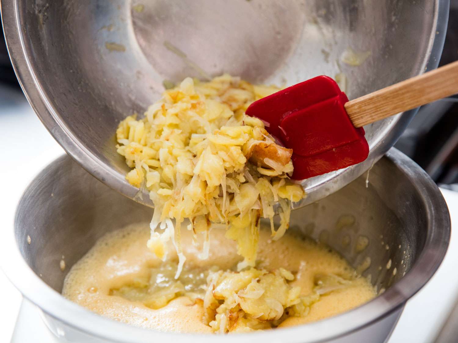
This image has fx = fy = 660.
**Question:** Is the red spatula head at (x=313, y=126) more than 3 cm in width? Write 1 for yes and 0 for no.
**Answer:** 1

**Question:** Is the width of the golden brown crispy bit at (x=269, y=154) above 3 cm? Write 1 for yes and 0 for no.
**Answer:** 0

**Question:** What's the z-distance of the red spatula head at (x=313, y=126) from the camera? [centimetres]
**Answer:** 43.2 cm.

